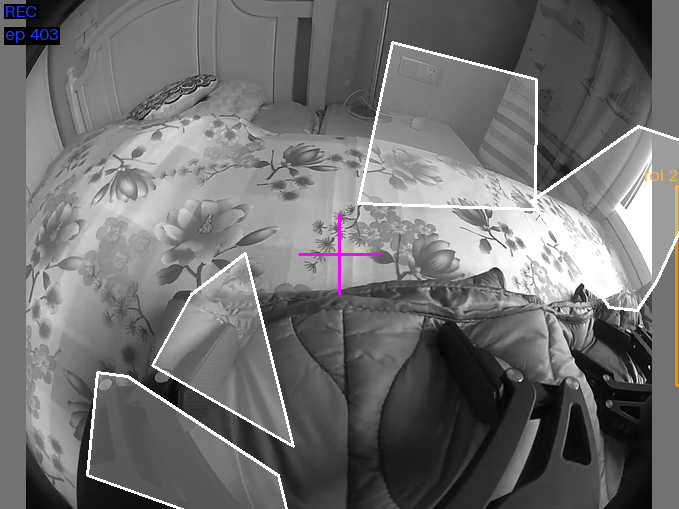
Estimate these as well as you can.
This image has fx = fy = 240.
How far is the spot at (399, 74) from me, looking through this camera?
approximately 71.8 centimeters
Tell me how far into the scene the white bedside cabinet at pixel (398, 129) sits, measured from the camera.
approximately 71.8 centimeters
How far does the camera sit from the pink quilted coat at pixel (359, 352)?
approximately 11.5 centimeters
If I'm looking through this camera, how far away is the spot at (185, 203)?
approximately 18.8 centimeters
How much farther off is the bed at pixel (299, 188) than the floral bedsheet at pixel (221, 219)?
approximately 3.6 centimeters
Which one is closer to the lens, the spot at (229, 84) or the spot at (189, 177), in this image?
the spot at (189, 177)
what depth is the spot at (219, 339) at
approximately 9.9 centimeters
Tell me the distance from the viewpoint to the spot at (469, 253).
approximately 20.0 centimeters
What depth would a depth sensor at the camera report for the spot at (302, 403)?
approximately 9.9 centimeters
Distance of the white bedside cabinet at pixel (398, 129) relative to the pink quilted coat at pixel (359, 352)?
approximately 79.6 centimeters
